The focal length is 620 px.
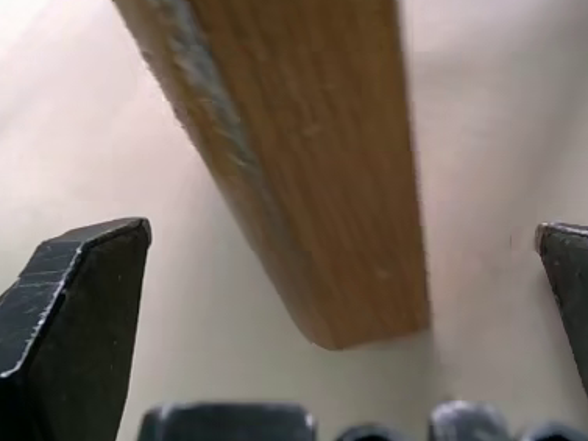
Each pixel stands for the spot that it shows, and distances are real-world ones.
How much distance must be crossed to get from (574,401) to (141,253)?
0.072m

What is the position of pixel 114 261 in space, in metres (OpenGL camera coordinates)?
(-0.024, -0.005, -0.083)

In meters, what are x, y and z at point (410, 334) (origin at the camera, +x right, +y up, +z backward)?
(0.021, -0.021, -0.112)

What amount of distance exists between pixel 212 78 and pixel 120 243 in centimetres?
2.9

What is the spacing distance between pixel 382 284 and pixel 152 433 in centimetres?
5.4

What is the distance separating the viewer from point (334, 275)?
0.099 m

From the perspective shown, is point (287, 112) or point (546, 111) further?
point (546, 111)

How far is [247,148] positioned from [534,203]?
61mm

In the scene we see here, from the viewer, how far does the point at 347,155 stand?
0.275 feet

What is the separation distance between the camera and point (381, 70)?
7.6 cm

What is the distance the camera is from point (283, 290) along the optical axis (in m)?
0.107

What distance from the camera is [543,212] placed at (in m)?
0.112

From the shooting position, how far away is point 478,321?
0.109 meters

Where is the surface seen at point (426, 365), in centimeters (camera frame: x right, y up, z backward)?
(2.4, -2.6, -11.0)

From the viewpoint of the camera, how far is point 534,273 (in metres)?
0.108

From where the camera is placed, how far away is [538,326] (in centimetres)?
10.4

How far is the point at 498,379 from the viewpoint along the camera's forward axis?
10.3cm

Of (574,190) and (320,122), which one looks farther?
(574,190)

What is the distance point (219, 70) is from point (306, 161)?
1.8 centimetres

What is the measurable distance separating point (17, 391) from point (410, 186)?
58 millimetres
